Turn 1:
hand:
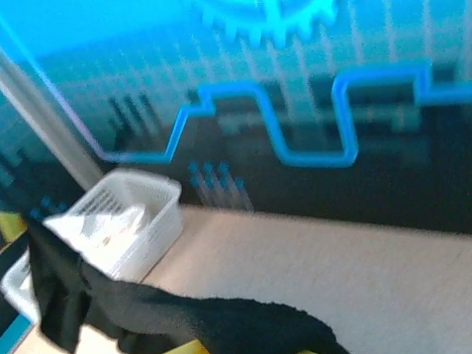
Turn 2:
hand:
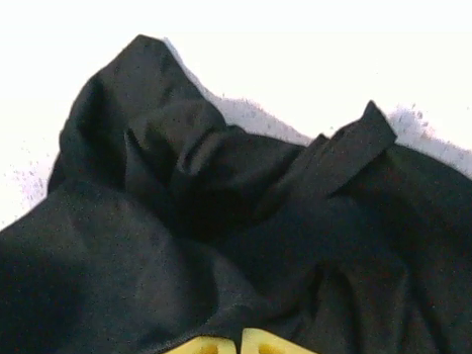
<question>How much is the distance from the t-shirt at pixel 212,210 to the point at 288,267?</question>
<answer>69 millimetres.</answer>
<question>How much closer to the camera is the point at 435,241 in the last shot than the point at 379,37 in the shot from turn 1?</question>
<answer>253 millimetres.</answer>
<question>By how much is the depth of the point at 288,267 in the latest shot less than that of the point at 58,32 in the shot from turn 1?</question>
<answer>488 millimetres.</answer>
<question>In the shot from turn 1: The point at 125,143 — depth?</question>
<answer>842 millimetres.</answer>
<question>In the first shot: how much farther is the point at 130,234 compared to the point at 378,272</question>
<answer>176 millimetres.</answer>
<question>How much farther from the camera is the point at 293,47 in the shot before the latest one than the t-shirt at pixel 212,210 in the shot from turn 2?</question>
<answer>259 millimetres.</answer>
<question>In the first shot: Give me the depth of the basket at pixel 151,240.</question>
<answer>761 millimetres.</answer>
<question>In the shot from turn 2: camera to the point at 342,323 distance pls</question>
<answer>206 millimetres.</answer>
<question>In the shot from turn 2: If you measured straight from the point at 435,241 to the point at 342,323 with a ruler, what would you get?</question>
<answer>64 millimetres.</answer>
